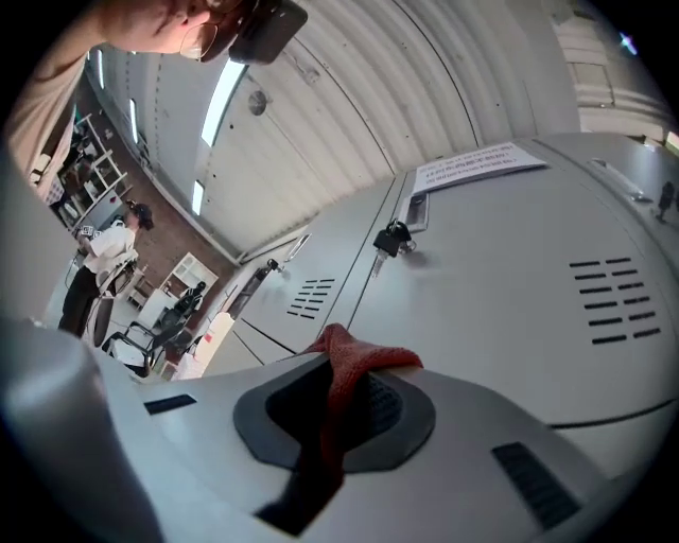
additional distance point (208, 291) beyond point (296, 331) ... 321 cm.
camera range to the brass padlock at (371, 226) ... No brass padlock in view.
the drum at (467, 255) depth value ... No drum in view.
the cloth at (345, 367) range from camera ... 8 cm.
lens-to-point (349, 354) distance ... 9 cm.
